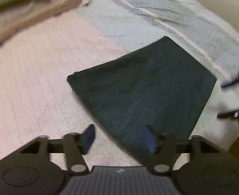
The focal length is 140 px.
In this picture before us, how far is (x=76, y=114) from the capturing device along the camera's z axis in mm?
299

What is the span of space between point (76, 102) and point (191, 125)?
0.269 metres

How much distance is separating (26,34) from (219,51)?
0.793 m

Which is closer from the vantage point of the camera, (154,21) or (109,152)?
(109,152)

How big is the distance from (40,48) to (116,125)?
36.7 centimetres

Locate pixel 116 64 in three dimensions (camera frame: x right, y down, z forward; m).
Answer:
(-0.007, -0.082, 0.350)

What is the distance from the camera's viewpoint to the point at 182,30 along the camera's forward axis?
497mm

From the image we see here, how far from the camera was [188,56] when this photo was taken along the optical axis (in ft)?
1.323

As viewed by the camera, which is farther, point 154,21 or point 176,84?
point 154,21

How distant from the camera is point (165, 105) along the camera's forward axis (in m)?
0.311

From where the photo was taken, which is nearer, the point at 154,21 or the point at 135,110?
the point at 135,110

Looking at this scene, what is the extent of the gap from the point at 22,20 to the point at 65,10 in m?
0.208

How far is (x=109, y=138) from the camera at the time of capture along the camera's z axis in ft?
0.910

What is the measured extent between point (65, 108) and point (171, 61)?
0.309 meters

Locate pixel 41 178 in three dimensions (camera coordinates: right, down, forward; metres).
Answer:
(-0.034, 0.034, 0.047)

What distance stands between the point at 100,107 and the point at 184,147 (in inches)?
8.96

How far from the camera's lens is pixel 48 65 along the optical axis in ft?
1.207

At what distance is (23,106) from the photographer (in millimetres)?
302

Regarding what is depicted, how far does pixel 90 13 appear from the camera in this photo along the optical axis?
1.706 feet

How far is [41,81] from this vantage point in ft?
1.114

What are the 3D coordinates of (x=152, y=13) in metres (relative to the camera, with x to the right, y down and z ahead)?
(0.142, -0.372, 0.538)
